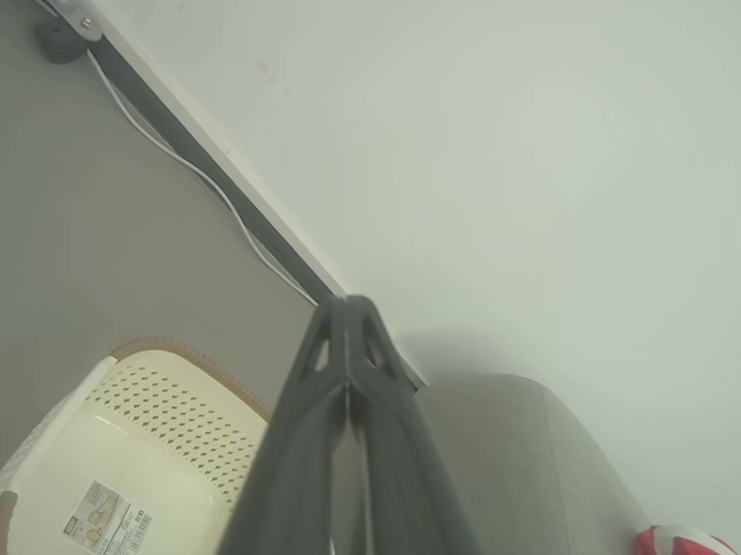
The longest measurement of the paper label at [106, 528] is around 7.9 cm.
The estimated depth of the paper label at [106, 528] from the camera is 45.2 cm.
